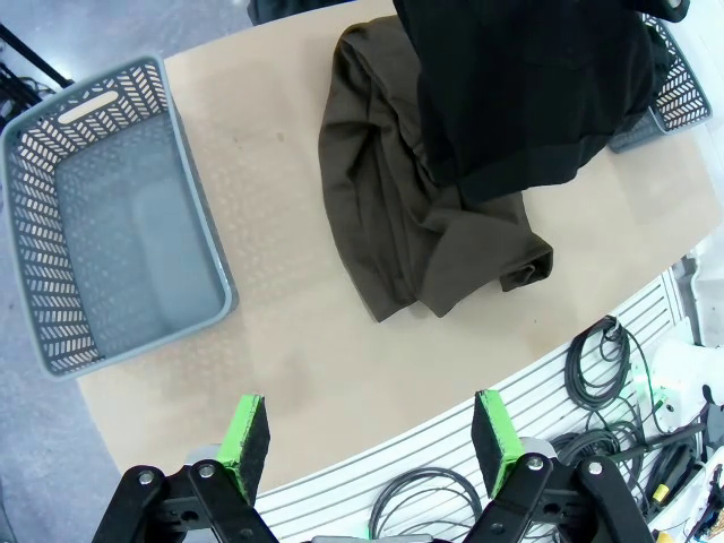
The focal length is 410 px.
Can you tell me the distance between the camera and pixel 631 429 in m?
0.699

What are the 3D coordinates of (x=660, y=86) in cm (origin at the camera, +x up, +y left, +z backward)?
(29.7, -47.4, -47.5)

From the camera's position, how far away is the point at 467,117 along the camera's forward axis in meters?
0.295

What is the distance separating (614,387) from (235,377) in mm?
709

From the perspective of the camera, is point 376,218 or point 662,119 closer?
point 376,218

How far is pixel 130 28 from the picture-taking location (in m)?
1.329

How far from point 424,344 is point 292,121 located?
332 millimetres

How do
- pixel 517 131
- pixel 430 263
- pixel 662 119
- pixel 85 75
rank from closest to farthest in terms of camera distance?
pixel 517 131
pixel 430 263
pixel 662 119
pixel 85 75

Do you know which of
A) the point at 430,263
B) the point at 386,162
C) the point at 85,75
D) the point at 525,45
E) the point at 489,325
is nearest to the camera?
the point at 525,45

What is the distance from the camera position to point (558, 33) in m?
0.225

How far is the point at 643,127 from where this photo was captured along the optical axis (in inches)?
19.24

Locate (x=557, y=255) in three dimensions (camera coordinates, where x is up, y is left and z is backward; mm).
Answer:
(26, -282, -545)

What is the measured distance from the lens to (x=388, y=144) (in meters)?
0.468

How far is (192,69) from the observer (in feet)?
1.599

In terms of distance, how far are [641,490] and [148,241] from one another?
3.517ft

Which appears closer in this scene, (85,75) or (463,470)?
(463,470)

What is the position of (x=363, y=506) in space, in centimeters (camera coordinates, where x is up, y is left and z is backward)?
(-38.8, -0.4, -60.8)

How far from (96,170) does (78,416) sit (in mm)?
1215

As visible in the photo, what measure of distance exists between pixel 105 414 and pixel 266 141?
1.346 feet

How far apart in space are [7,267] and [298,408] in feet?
4.967

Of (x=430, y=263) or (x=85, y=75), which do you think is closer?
(x=430, y=263)

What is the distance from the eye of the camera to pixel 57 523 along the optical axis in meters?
1.115

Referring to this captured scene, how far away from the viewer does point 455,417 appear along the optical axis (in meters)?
0.647
